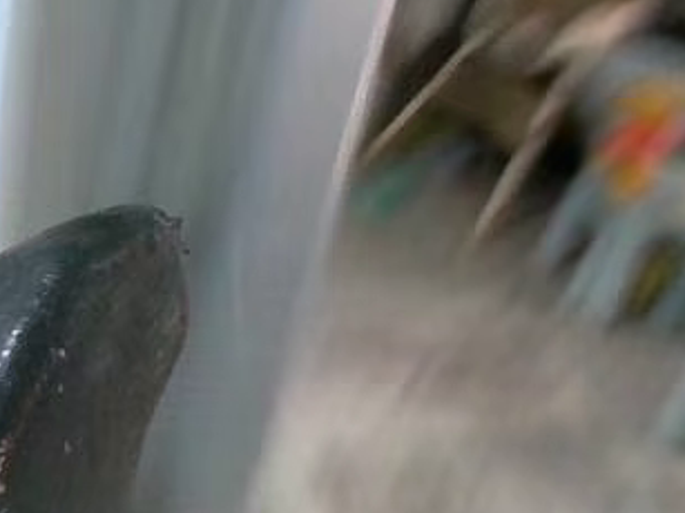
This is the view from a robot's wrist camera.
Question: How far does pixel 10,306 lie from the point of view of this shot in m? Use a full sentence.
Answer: Relative to the camera, pixel 10,306 sits at a depth of 0.072 m.

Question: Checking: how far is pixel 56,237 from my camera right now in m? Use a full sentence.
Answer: The range from the camera to pixel 56,237 is 0.086 m.

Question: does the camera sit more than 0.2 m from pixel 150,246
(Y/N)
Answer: N

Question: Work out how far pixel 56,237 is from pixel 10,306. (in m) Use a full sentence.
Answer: From pixel 56,237 to pixel 10,306 it is 0.015 m.

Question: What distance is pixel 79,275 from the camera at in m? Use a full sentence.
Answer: The camera sees pixel 79,275 at a depth of 0.077 m.

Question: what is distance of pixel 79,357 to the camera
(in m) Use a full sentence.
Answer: The range from the camera to pixel 79,357 is 0.073 m.

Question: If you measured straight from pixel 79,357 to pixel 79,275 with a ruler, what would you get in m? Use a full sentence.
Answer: The estimated distance from pixel 79,275 to pixel 79,357 is 0.008 m.

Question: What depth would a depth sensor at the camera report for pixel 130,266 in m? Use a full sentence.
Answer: The photo places pixel 130,266 at a depth of 0.086 m.

